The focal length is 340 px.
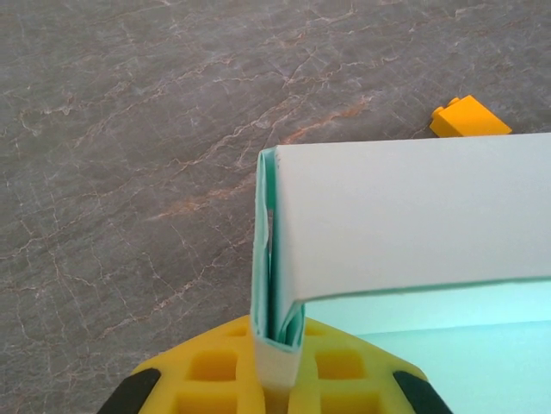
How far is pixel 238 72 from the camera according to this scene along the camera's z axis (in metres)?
0.27

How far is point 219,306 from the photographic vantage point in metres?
0.19

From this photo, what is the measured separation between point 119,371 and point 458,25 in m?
0.36

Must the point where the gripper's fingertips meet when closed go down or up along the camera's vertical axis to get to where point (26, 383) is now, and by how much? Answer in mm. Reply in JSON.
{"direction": "down", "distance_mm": 54}

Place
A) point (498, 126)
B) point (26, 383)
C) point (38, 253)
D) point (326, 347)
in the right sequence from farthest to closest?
1. point (498, 126)
2. point (38, 253)
3. point (26, 383)
4. point (326, 347)

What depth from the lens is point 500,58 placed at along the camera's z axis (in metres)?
0.28

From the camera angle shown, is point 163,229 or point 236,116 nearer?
point 163,229

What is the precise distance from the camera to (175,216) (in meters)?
0.21

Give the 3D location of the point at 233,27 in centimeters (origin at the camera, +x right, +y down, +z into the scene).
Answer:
(-3.2, -15.5, 28.9)

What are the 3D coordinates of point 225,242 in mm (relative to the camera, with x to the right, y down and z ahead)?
(-27, 21, 203)

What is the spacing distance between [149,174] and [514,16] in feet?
1.11

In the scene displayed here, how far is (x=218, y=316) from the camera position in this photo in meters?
0.18

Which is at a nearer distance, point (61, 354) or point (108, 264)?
point (61, 354)

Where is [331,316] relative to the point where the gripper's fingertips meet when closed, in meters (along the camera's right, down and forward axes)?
(0.025, 0.013, 0.054)

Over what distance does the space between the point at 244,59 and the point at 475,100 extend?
0.573ft

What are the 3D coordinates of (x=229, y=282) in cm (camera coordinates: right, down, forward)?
(-2.4, 4.2, 19.3)

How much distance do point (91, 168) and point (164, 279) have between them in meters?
0.10

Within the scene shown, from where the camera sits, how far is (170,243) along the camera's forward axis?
203mm

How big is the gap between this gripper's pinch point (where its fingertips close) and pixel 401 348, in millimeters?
86

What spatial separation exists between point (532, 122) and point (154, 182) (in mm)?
273

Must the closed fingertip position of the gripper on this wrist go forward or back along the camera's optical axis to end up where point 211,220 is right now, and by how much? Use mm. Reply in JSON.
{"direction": "forward", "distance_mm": 116}

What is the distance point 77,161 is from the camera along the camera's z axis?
0.745 feet

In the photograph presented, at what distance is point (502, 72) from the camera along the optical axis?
0.880 ft

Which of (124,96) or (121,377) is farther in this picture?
(124,96)

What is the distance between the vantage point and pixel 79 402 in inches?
6.53

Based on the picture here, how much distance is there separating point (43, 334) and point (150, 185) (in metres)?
0.10

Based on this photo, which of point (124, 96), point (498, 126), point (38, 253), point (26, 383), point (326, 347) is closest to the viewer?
point (326, 347)
